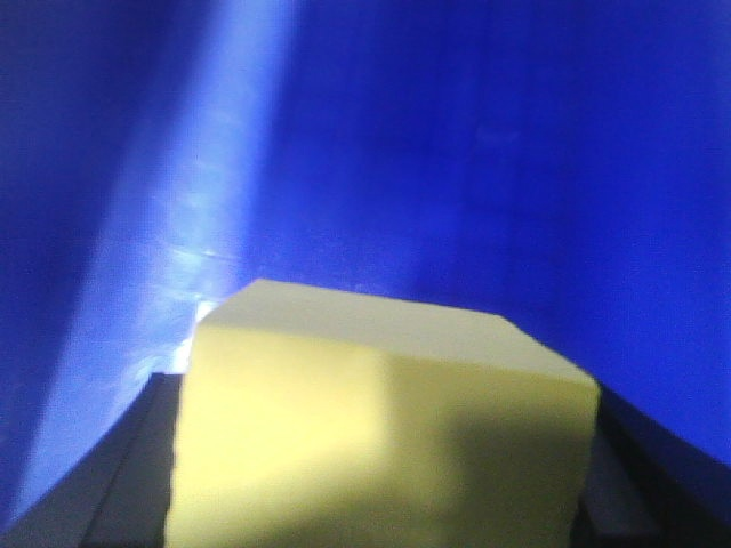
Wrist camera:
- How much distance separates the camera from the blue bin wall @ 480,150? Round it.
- 15 in
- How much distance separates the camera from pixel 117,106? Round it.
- 14 in
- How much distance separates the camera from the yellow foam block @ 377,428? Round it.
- 3 in
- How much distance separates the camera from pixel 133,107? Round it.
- 15 in
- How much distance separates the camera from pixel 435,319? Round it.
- 5 in
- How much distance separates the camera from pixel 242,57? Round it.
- 16 in
